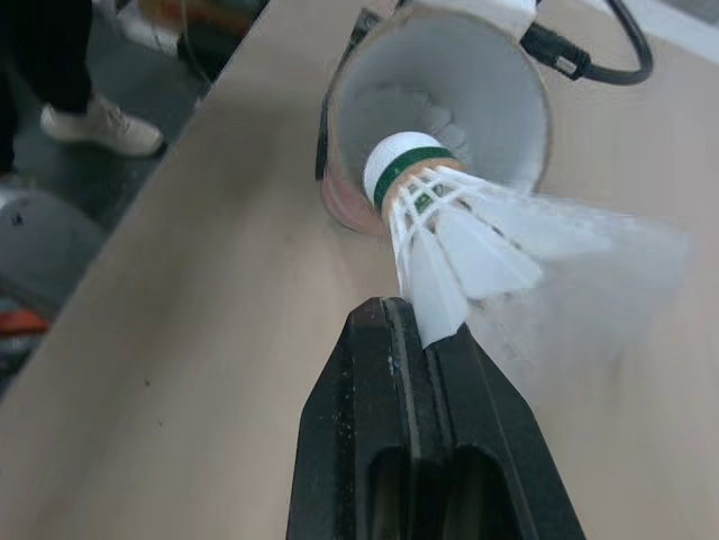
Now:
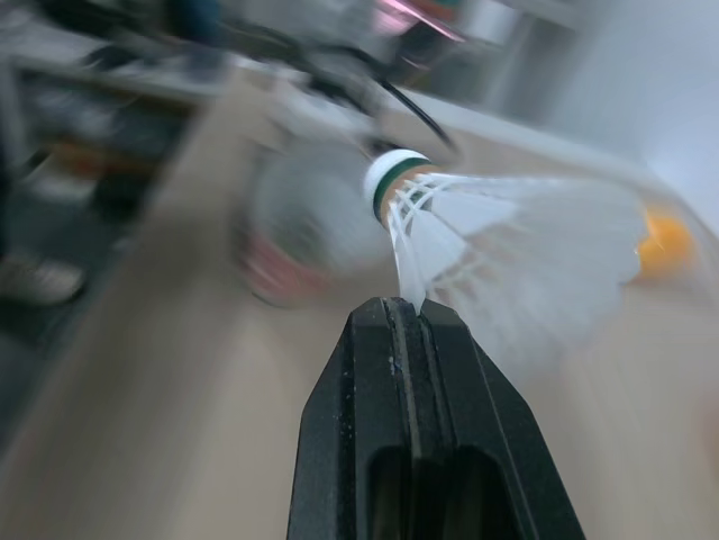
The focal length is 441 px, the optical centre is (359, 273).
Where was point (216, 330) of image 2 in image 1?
[281, 253]
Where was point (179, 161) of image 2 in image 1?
[265, 21]
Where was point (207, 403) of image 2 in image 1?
[259, 346]
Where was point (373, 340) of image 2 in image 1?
on the gripper
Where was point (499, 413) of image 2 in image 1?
on the gripper
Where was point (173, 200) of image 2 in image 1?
[252, 73]
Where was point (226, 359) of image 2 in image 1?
[288, 293]
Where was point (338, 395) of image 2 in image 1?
on the gripper
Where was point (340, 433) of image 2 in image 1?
on the gripper
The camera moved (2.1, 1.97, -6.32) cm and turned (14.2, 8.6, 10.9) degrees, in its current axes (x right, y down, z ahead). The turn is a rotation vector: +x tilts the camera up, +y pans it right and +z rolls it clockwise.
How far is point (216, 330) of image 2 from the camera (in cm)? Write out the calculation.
In image 1: (281, 253)
Lens distortion: small
Without the rotation = (281, 253) rotated by (-14.2, -8.6, -10.9) degrees = (216, 387)
Parallax in y = 387 − 330 = 57 px
Pixels from centre = 387 − 273 = 114 px
Depth = (focal length × move down − pixels from centre × move ahead) ÷ parallax = (441 × 1.97 − 114 × (-6.32)) ÷ 57 = (868.77 − (-720.48)) ÷ 57 = 1589.25 ÷ 57 = 27.9 cm
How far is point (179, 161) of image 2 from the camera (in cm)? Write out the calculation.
In image 1: (265, 21)
Lens distortion: small
Without the rotation = (265, 21) rotated by (-14.2, -8.6, -10.9) degrees = (171, 168)
Parallax in x = 171 − 179 = -8 px, too small to triangulate
Depth ≈ 39.5 cm
